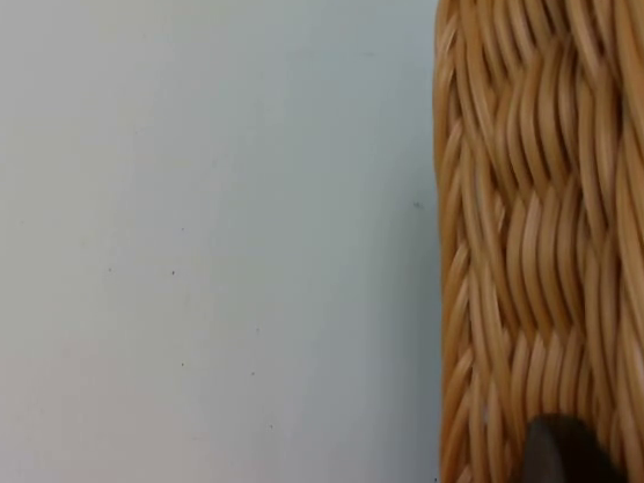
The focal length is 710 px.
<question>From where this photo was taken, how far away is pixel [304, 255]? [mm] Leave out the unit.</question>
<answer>279</answer>
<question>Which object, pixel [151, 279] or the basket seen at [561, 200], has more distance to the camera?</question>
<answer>pixel [151, 279]</answer>
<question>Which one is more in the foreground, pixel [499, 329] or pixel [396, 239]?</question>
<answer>pixel [499, 329]</answer>
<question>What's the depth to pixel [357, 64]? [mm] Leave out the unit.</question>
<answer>310</answer>
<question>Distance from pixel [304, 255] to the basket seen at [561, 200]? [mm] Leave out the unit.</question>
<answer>160</answer>
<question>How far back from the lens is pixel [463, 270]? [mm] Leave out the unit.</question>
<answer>141</answer>
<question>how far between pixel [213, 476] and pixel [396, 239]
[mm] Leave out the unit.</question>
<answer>128</answer>
